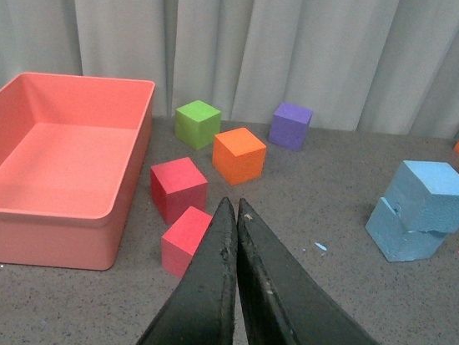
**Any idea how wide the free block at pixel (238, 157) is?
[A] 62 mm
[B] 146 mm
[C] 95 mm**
C

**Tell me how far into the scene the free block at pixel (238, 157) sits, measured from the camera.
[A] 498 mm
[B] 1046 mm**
A

